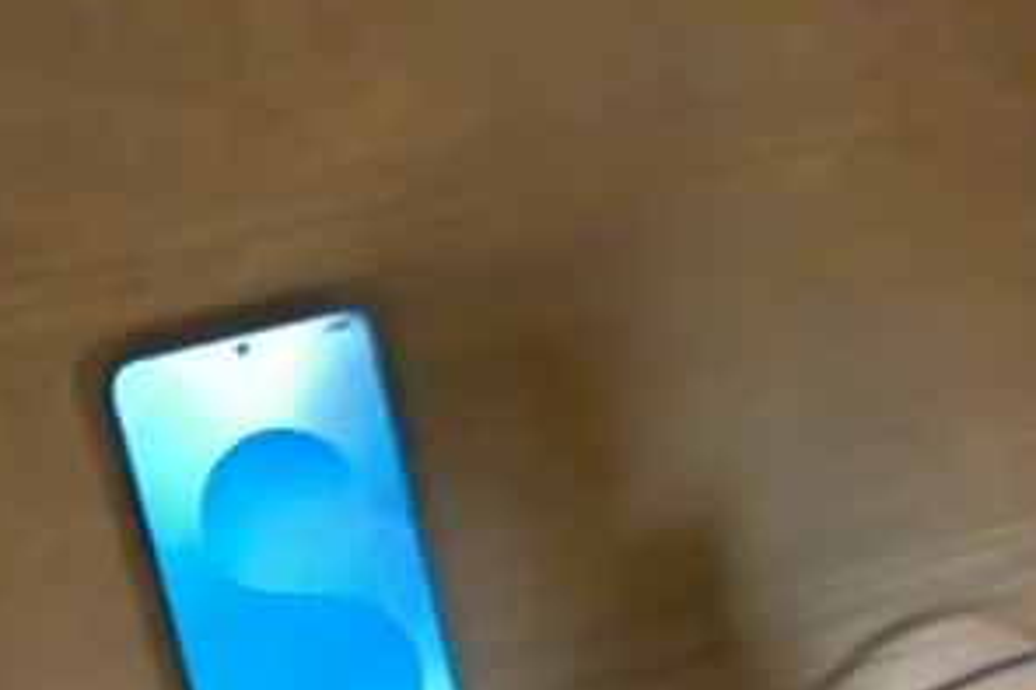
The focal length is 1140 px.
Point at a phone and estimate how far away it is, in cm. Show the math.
Pixel: (253, 418)
Edges: (176, 639), (428, 576)
Size in pixels = sqrt((428 - 176)**2 + (639 - 576)**2) = 260 px
Physical size ~ 7.2 cm
Depth = focal length * physical size / size in pixels = 1140 * 7.2 / 260 = 31.6 cm
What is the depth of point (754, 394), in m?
0.37
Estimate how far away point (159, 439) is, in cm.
30.0
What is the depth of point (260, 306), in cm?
31.3
